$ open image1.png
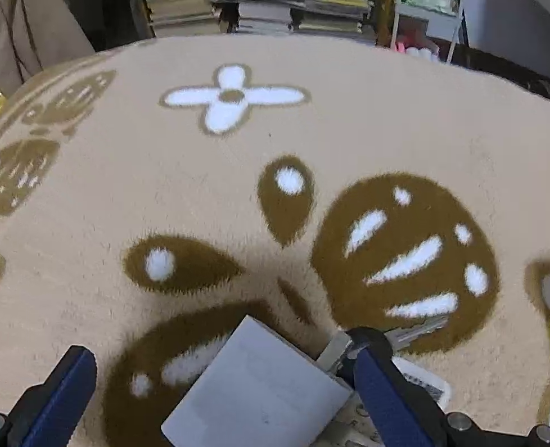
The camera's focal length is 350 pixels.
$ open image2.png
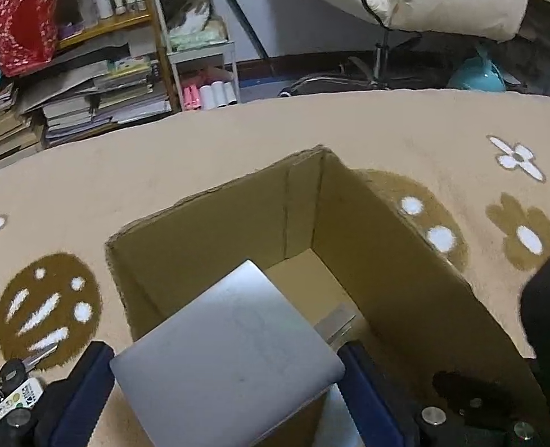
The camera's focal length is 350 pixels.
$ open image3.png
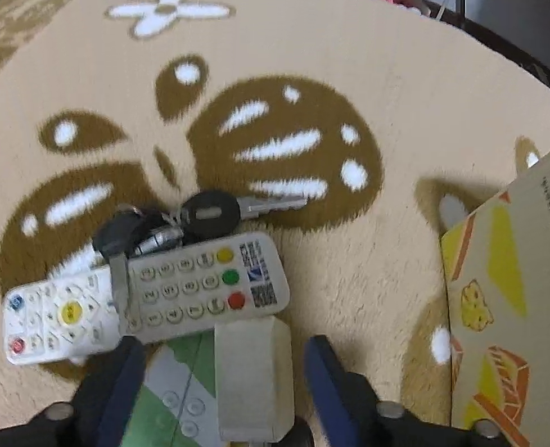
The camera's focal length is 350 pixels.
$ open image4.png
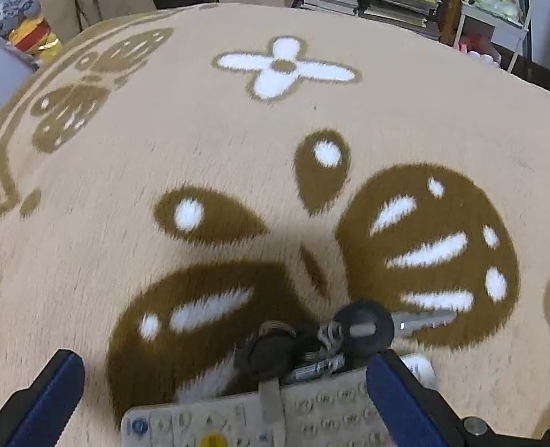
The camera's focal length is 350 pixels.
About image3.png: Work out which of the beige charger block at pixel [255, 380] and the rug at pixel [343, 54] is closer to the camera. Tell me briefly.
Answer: The beige charger block, by the look of it.
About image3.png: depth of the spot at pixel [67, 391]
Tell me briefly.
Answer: Approximately 5.4in.
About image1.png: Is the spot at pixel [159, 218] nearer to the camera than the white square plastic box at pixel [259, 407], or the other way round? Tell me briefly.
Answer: I'd say the white square plastic box at pixel [259, 407].
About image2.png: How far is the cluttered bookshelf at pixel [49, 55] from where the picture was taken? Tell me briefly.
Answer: Maybe 27.4in.
